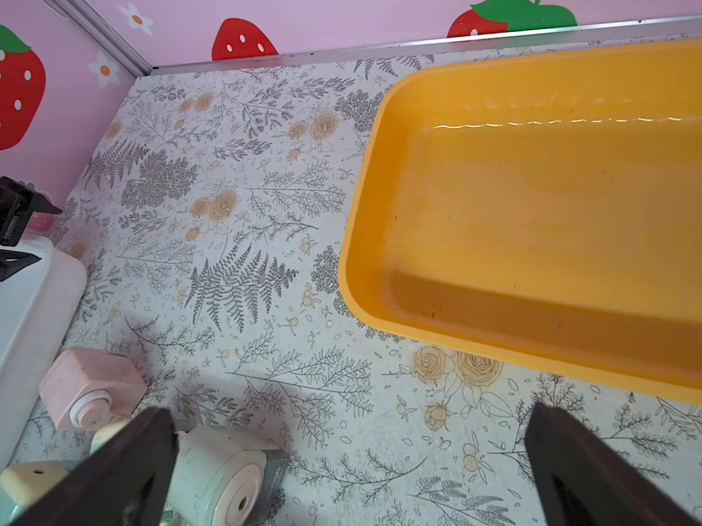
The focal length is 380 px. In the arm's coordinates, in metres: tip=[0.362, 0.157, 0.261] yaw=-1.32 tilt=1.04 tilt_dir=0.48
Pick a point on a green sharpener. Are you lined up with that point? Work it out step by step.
Green sharpener: pixel (220, 481)
Going straight down, the gripper lands at: (465, 449)
Gap right in the image ~ -0.165 m
Gap up in the image ~ -0.020 m
Image right, in the arm's axes = (cos(yaw), sin(yaw)) = (cos(-1.32), sin(-1.32)) = (0.248, -0.969)
Image up, in the arm's axes = (-sin(yaw), cos(yaw)) = (0.969, 0.248)
Move = gap right * image right + gap up * image up = -0.165 * (0.248, -0.969) + (-0.020) * (0.969, 0.248) = (-0.060, 0.155) m
Goal = tip + move = (0.362, 0.157) + (-0.060, 0.155) = (0.302, 0.312) m
Length of the move = sqrt((-0.060)**2 + 0.155**2) = 0.166 m
Lined up (within 0.02 m)? 0.166 >= 0.02, so no
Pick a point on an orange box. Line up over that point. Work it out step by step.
Orange box: pixel (631, 216)
Going straight down, the gripper lands at: (465, 449)
Gap right in the image ~ 0.162 m
Gap up in the image ~ 0.161 m
Image right, in the arm's axes = (cos(yaw), sin(yaw)) = (cos(-1.32), sin(-1.32)) = (0.248, -0.969)
Image up, in the arm's axes = (-sin(yaw), cos(yaw)) = (0.969, 0.248)
Move = gap right * image right + gap up * image up = 0.162 * (0.248, -0.969) + 0.161 * (0.969, 0.248) = (0.196, -0.117) m
Goal = tip + move = (0.362, 0.157) + (0.196, -0.117) = (0.558, 0.040) m
Length of the move = sqrt(0.196**2 + (-0.117)**2) = 0.228 m
Lined up to begin with (within 0.02 m)? 0.228 >= 0.02, so no
